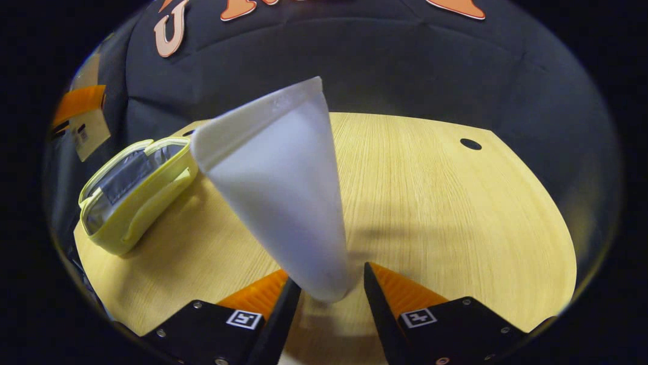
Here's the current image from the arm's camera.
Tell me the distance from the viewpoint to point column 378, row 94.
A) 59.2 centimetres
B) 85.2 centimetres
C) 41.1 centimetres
C)

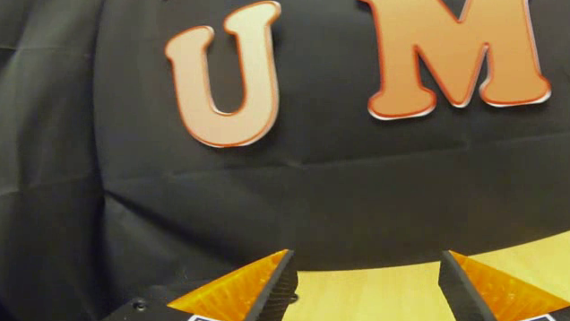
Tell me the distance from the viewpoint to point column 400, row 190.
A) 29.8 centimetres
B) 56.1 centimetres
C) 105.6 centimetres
B)

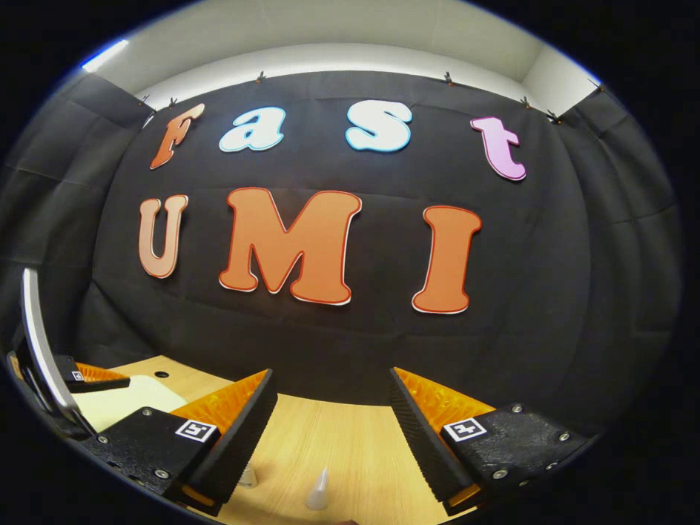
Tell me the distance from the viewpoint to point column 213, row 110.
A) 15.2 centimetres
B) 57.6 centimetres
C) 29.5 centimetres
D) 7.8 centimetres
B)

